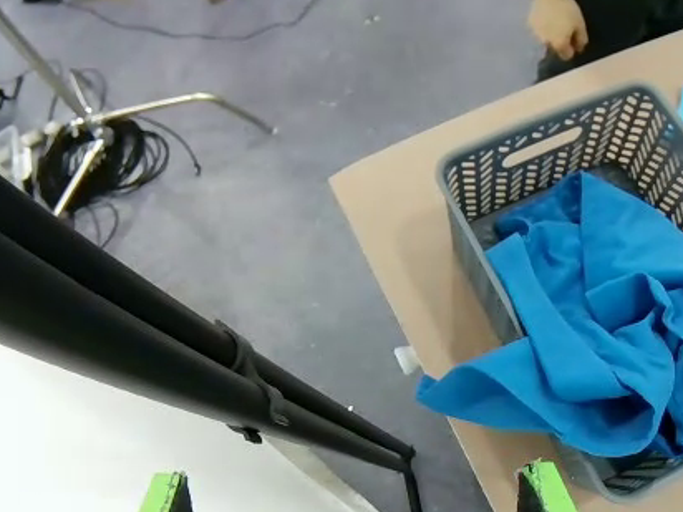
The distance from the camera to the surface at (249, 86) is 1.85 m.
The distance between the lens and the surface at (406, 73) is 1.76 m.
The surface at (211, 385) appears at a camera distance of 0.26 m.
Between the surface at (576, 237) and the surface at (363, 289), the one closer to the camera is the surface at (576, 237).
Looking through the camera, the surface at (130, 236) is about 1.72 m away.
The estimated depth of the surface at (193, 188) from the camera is 1.74 m.
